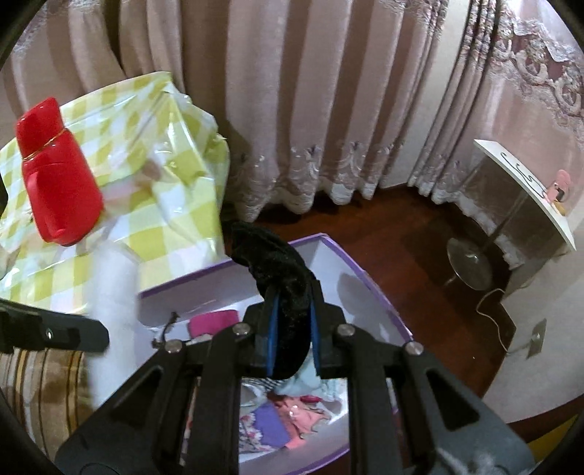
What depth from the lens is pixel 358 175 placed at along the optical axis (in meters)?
1.056

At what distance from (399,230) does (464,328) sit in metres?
0.696

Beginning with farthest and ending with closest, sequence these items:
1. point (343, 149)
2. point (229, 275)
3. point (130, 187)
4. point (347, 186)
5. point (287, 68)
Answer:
point (347, 186) > point (343, 149) > point (287, 68) > point (130, 187) > point (229, 275)

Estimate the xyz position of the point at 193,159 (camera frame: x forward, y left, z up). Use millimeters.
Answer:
(328, 165, 114)

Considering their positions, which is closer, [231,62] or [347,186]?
[231,62]

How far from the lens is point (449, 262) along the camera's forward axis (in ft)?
3.683

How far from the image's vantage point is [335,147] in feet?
3.070

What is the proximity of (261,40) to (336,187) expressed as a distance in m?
0.787

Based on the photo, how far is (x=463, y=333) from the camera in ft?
2.717

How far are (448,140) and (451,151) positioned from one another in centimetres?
8.9

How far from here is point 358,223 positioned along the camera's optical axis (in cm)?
121.9

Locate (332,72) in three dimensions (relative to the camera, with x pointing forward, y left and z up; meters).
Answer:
(0.607, -0.124, 0.522)

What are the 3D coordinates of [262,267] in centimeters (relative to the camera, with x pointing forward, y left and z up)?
(12.0, 1.8, -2.0)

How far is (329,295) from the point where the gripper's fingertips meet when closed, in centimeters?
23.3

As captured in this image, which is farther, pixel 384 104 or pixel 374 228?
pixel 374 228

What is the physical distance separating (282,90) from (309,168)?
345 millimetres

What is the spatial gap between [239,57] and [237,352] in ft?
2.285

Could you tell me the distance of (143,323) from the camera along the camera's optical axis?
9.73 inches

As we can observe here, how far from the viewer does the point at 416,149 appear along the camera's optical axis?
1183mm

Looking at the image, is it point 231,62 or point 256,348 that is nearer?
point 256,348

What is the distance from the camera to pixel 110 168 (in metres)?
0.357

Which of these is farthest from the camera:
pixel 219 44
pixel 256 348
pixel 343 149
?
pixel 343 149

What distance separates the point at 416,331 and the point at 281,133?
1.019m

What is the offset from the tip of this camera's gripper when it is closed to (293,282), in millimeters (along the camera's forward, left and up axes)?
(-21, 2, 11)

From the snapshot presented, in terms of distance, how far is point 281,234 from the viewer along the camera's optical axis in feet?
3.543

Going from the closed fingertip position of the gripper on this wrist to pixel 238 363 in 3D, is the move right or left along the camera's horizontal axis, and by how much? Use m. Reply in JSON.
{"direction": "left", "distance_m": 0.020}

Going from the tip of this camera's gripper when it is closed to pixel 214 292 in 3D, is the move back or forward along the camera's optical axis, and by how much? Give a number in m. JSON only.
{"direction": "forward", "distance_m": 0.158}
